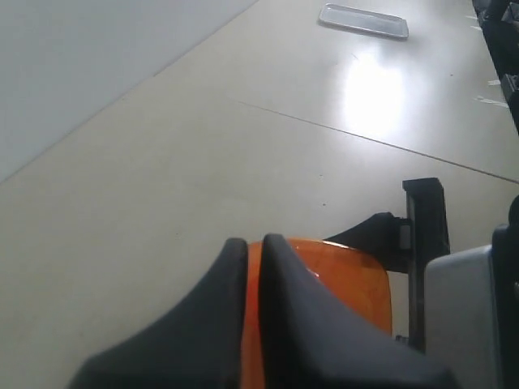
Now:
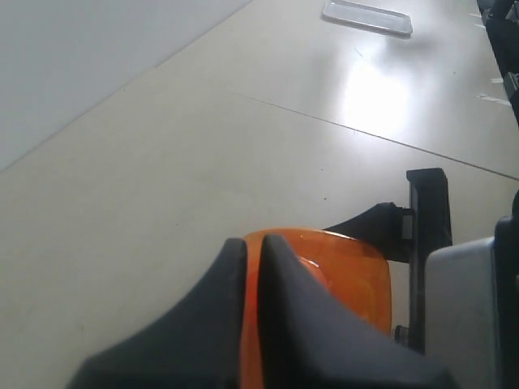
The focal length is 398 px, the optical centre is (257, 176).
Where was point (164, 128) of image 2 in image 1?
[163, 137]
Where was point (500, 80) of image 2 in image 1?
[497, 82]
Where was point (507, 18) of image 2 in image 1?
[503, 19]
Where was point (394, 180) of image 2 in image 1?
[393, 185]
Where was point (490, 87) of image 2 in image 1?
[487, 89]
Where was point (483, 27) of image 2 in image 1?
[479, 29]
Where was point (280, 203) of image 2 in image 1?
[279, 209]
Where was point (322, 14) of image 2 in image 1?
[318, 20]
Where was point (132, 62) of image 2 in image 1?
[130, 72]
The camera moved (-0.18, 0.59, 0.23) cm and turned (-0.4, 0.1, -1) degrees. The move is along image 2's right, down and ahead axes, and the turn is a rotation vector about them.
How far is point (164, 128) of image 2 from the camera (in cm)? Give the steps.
Same point in image 1: (163, 137)
Lens distortion: small
Without the rotation = (163, 137) rotated by (0.4, -0.1, 1) degrees = (163, 133)
Shift in y = 133 - 128 = 5 px, too small to triangulate
Depth ≈ 61.2 cm
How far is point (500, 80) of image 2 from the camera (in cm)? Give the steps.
Same point in image 1: (497, 82)
Lens distortion: small
Without the rotation = (497, 82) rotated by (0.4, -0.1, 1) degrees = (498, 83)
Shift in y = 83 - 80 = 3 px, too small to triangulate
Depth ≈ 89.7 cm
